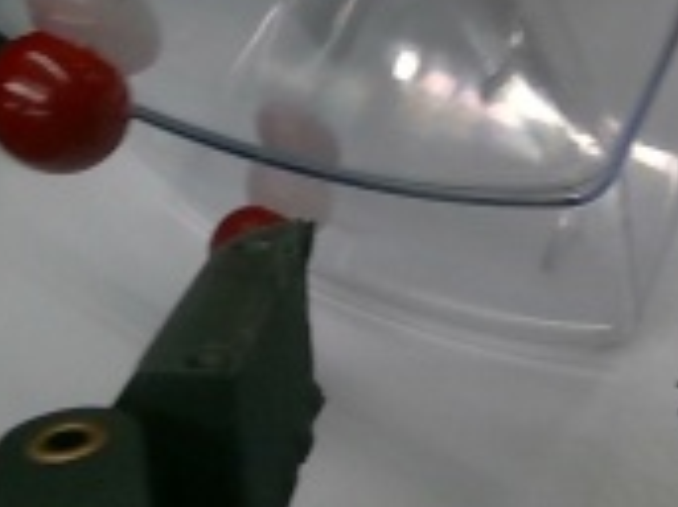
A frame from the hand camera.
If I'm looking through this camera, how far away is pixel 568,433, in inches? Just the number.

6.0

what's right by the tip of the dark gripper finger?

a small red ball, partly hidden behind it

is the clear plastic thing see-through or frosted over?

it's see-through, with some shiny reflections on it.

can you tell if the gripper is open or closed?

not for sure, since only one dark finger is clearly in view.

